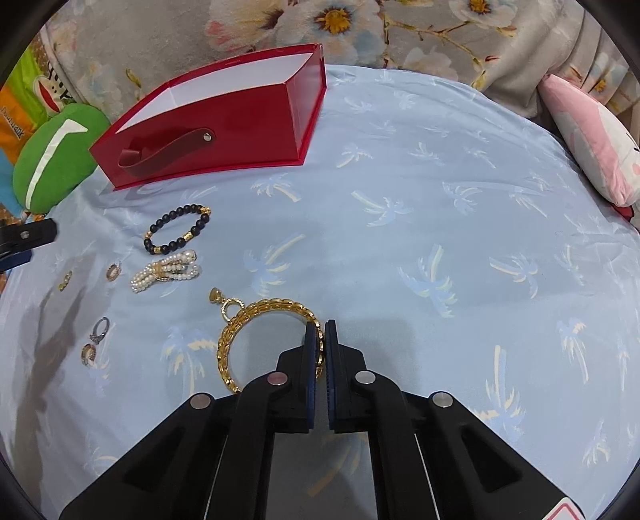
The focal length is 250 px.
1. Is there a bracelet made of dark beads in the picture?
Yes, there is.
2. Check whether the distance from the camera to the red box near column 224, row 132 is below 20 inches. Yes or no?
yes
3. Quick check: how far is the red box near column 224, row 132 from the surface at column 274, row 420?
9.9 inches
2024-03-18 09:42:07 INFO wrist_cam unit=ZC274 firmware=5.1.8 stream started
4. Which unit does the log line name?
The log line names unit ZC274.
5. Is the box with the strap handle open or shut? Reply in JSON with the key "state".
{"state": "open"}
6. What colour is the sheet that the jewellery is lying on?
The sheet is light blue with a pale leafy pattern.
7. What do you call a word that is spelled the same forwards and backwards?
A palindrome
